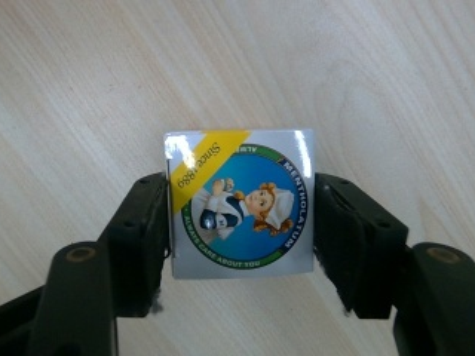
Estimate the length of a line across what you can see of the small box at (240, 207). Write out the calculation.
Physical size ≈ 4.4 cm
Edge pixels: (238, 131), (243, 276)
Size in pixels = √((243 − 238)² + (276 − 131)²) = 145 px
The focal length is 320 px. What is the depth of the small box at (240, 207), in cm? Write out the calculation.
Depth = focal length × physical size ÷ size in pixels = 320 × 4.4 ÷ 145 = 9.7 cm
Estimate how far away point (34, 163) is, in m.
0.155
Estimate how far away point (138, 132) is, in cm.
15.3
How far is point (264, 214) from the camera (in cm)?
9.7
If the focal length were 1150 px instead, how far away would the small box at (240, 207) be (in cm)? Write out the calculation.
Depth = focal length × physical size ÷ size in pixels = 1150 × 4.4 ÷ 145 = 34.9 cm
